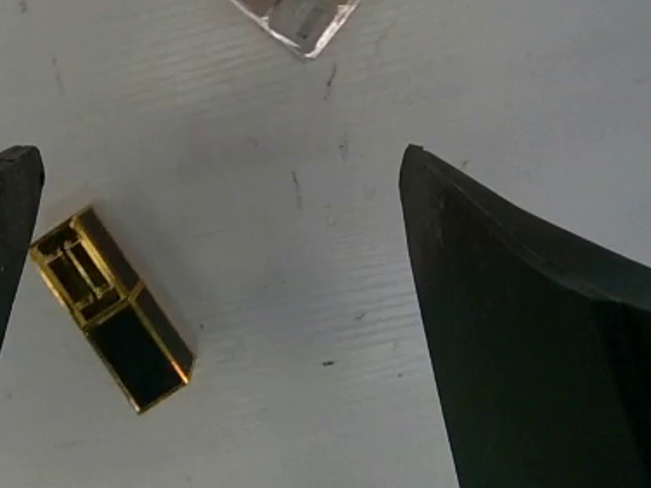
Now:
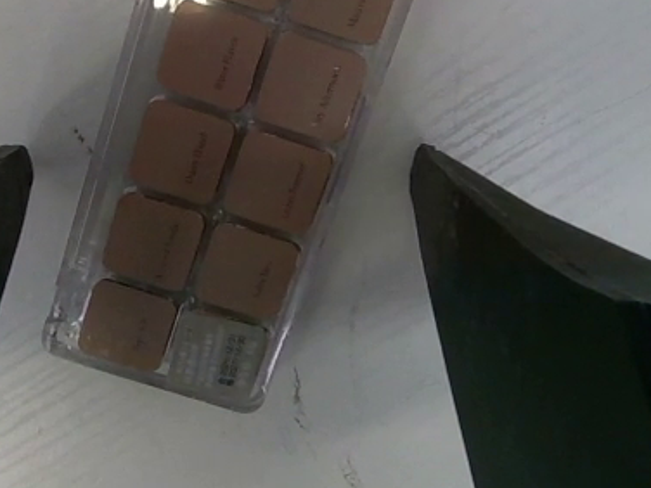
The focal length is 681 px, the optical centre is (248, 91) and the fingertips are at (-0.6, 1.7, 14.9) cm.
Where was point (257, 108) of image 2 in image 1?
out of view
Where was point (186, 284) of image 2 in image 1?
out of view
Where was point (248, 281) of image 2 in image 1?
out of view
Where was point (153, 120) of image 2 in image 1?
out of view
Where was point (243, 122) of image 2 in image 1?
out of view
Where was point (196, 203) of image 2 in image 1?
out of view
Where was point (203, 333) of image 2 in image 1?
[301, 0]
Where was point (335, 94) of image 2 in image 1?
out of view
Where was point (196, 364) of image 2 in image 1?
[289, 19]
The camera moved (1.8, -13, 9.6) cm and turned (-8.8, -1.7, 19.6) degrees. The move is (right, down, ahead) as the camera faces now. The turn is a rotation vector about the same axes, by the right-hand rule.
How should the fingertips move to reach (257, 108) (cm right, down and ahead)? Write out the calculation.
Match in image 1: out of view, so can't triangulate
Depth by eye ≈ 13.9 cm
Right of the camera = (x - centre x) · depth / focal length = (257 - 248) · 13.9 / 681 = 0.2 cm
Down from the camera = (y - centre y) · depth / focal length = (108 - 91) · 13.9 / 681 = 0.3 cm
From the fingertips = (right, down, depth) - fingertips = (0.2, 0.3, 13.9) - (-0.6, 1.7, 14.9) = (0.8, -1.4, -1.0) cm
Between the fingers? maybe
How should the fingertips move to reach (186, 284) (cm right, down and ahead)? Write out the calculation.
Match in image 1: out of view, so can't triangulate
Depth by eye ≈ 14.6 cm
Right of the camera = (x - centre x) · depth / focal length = (186 - 248) · 14.6 / 681 = -1.3 cm
Down from the camera = (y - centre y) · depth / focal length = (284 - 91) · 14.6 / 681 = 4.1 cm
From the fingertips = (right, down, depth) - fingertips = (-1.3, 4.1, 14.6) - (-0.6, 1.7, 14.9) = (-0.7, 2.4, -0.3) cm
Between the fingers? maybe
